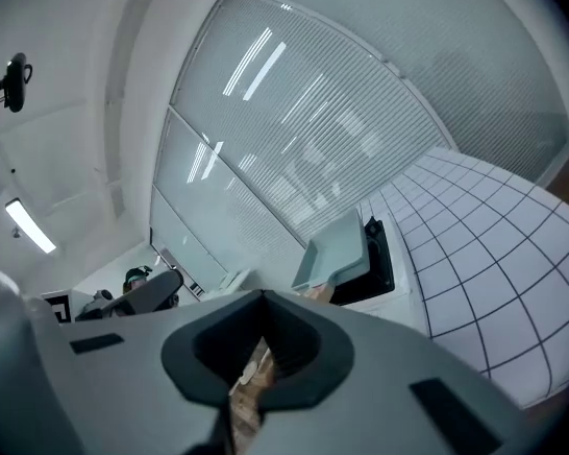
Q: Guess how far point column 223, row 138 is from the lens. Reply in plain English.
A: From the lens, point column 223, row 138 is about 0.94 metres away.
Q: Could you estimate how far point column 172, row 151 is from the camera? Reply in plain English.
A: The camera depth at point column 172, row 151 is 1.16 metres.
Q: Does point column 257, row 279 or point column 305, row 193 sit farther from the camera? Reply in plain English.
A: Of point column 257, row 279 and point column 305, row 193, the camera is farther from point column 257, row 279.
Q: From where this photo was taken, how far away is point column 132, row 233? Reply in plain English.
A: Point column 132, row 233 lies at roughly 2.58 metres from the camera.
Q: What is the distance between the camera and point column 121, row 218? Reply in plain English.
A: The distance from the camera to point column 121, row 218 comes out to 2.44 metres.
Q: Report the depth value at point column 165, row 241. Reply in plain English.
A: The distance from the camera to point column 165, row 241 comes out to 2.14 metres.
